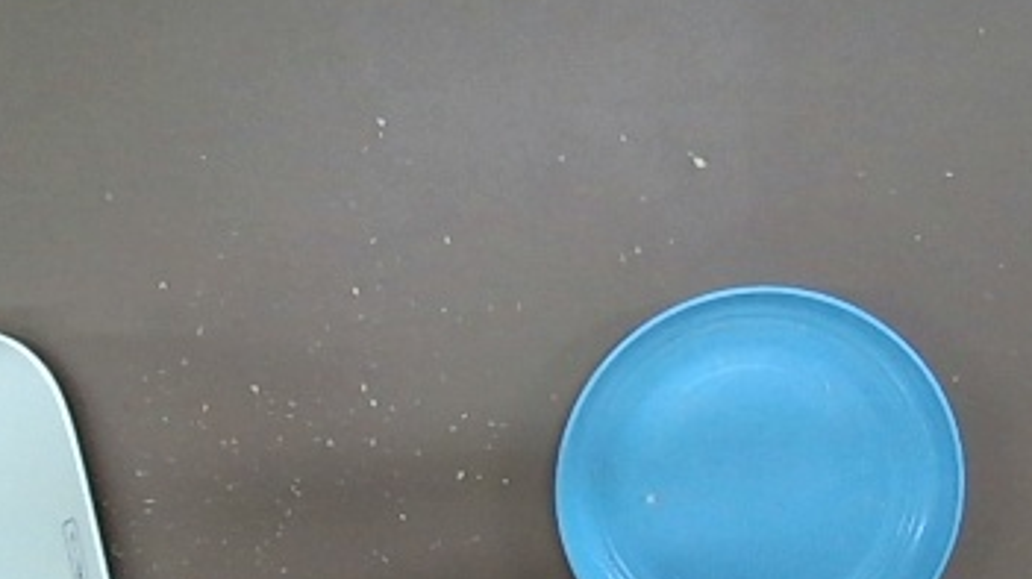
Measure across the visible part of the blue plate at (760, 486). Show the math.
True size ≈ 19.6 cm
Opposite edges: (557, 486), (962, 486)
Size in the image = 962 - 557 = 405 px
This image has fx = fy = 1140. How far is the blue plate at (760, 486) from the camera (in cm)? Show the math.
Depth = focal length · true size / size in the image = 1140 · 19.6 / 405 = 55.2 cm
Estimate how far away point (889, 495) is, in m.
0.565
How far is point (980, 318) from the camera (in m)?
0.563
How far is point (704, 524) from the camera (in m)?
0.570
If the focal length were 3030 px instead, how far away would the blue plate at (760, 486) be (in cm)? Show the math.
Depth = focal length · true size / size in the image = 3030 · 19.6 / 405 = 146.6 cm
